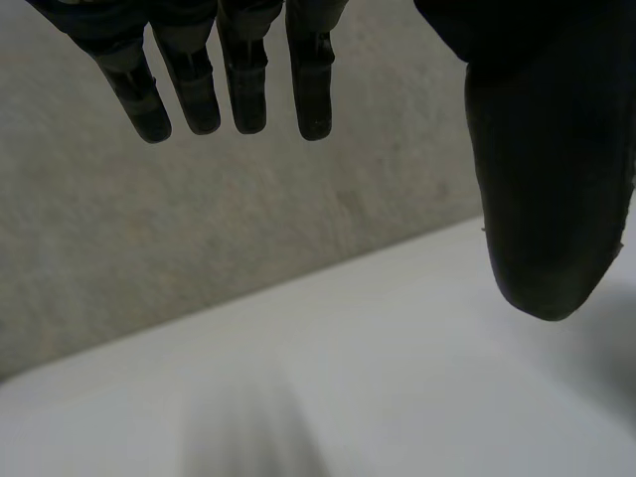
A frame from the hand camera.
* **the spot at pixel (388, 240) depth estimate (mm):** 703
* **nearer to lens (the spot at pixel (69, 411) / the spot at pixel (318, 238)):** spot at pixel (69, 411)
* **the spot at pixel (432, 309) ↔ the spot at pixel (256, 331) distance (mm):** 234
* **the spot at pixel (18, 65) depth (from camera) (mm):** 501
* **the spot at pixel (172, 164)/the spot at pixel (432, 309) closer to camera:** spot at pixel (432, 309)
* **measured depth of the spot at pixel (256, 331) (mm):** 531
